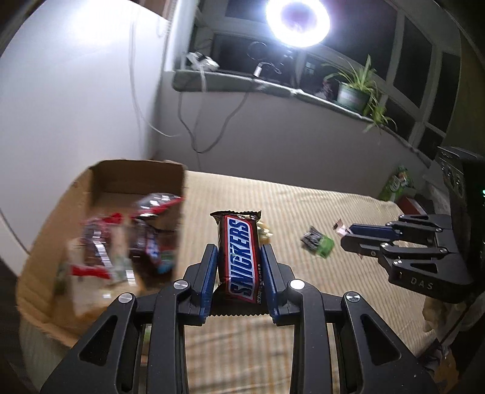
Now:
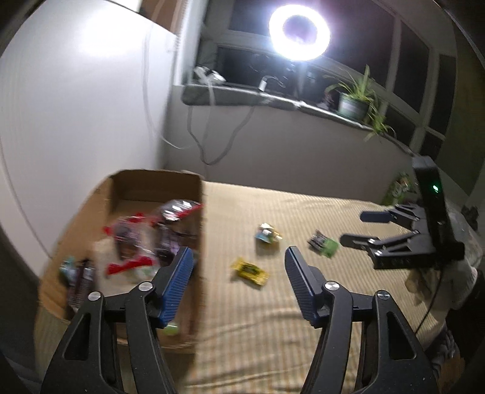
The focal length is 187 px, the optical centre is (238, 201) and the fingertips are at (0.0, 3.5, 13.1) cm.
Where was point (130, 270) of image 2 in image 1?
[104, 273]
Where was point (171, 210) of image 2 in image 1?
[148, 205]
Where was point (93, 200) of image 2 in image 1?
[70, 195]
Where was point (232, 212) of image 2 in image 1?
[217, 206]
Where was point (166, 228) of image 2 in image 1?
[144, 225]
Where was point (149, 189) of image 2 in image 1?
[131, 181]
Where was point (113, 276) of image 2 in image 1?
[86, 279]
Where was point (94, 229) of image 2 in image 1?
[72, 225]
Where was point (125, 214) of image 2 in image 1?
[105, 208]
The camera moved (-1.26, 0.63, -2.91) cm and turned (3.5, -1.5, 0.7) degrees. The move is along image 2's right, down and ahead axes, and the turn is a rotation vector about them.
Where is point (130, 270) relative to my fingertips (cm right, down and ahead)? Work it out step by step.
Same point in image 1: (104, 273)
Lens distortion: too large to triangulate
Depth ~ 16.5 cm
Right of the camera ~ -11.5 cm
Down from the camera ~ 7.4 cm
Offset = (right, down, depth) - fingertips = (-11.5, 7.4, 16.5) - (0.0, 3.5, 13.1) = (-11.5, 3.9, 3.4) cm
If I closed now, would that point be between the fingertips? no
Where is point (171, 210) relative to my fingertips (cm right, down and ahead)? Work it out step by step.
Same point in image 1: (148, 205)
Lens distortion: too large to triangulate
Depth ~ 22.1 cm
Right of the camera ~ -8.3 cm
Down from the camera ~ 1.1 cm
Offset = (right, down, depth) - fingertips = (-8.3, 1.1, 22.1) - (0.0, 3.5, 13.1) = (-8.3, -2.4, 9.0) cm
If I closed now, would that point be between the fingertips? no
